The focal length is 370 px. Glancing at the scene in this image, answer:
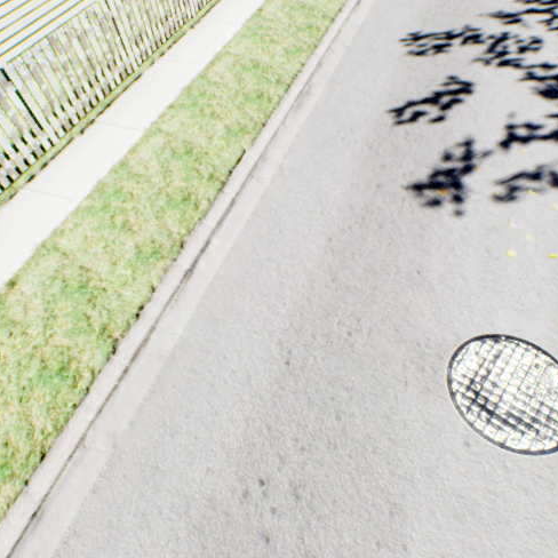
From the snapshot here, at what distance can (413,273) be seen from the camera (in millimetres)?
4298

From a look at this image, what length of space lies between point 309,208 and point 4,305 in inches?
159

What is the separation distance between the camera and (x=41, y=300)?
436 cm

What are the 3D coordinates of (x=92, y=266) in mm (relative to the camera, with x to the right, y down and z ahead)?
(-2383, -146, 4600)

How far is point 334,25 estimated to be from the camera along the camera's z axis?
25.9ft

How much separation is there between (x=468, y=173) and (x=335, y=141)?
1.98 m

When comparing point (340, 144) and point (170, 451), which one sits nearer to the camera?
point (170, 451)

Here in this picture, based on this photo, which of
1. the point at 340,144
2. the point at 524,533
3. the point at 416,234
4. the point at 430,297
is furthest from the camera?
the point at 340,144

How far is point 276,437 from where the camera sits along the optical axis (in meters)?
3.37

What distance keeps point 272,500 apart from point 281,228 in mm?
3150

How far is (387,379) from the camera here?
3606mm

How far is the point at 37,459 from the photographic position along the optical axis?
3300mm

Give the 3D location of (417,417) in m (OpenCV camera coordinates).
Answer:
(1.28, 1.29, 3.37)

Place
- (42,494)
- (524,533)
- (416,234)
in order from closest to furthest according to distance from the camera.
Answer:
(524,533) → (42,494) → (416,234)

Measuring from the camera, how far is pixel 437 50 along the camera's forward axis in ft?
23.5

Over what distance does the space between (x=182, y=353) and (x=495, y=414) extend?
3118 mm

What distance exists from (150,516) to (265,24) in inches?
363

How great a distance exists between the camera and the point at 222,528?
2.98 meters

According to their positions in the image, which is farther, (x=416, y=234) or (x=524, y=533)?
(x=416, y=234)

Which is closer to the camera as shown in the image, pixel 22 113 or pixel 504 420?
pixel 504 420

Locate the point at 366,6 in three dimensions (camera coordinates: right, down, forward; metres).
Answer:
(1.96, -6.15, 8.58)

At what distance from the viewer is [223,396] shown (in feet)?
11.9

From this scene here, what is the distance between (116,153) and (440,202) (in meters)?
4.99
